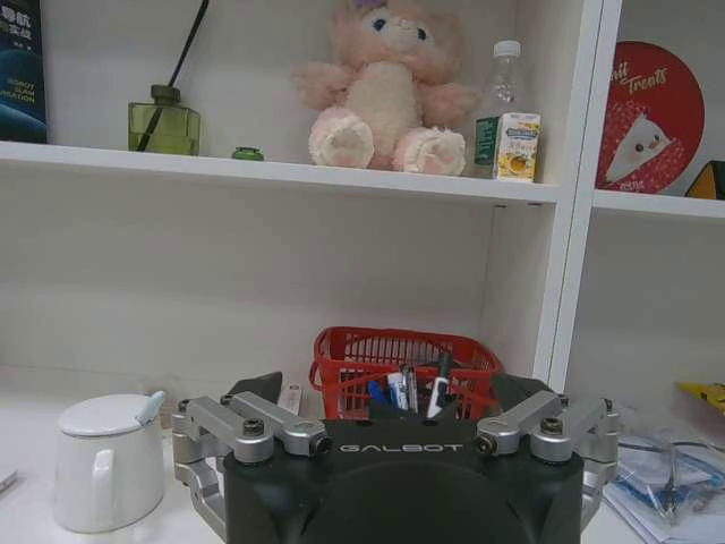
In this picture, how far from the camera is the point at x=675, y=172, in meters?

approx. 0.618 meters

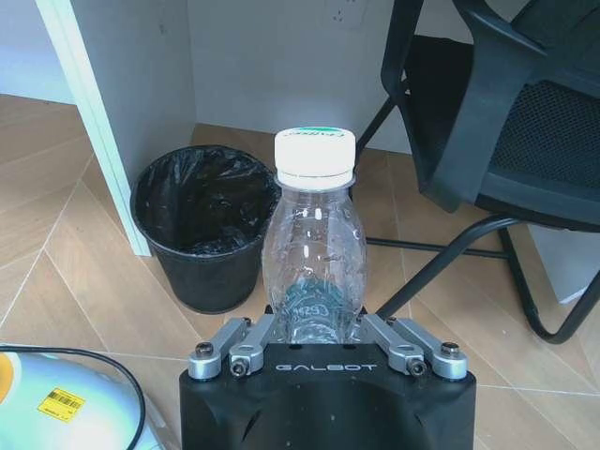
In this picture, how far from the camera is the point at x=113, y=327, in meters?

approx. 0.710 meters

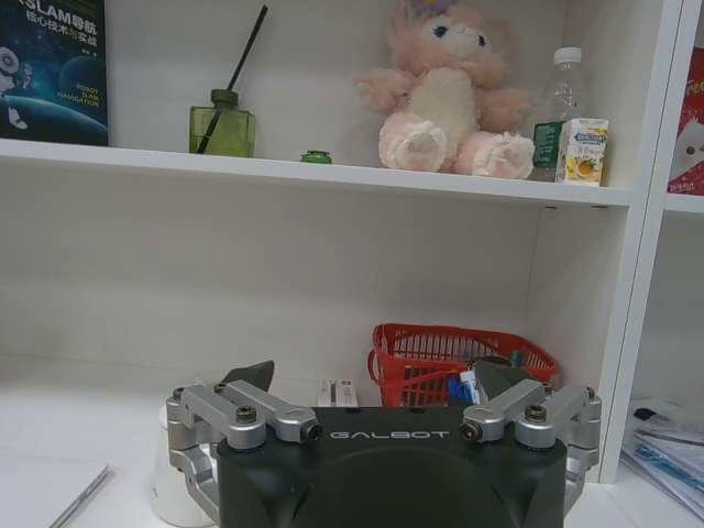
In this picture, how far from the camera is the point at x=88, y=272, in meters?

approx. 0.725 meters

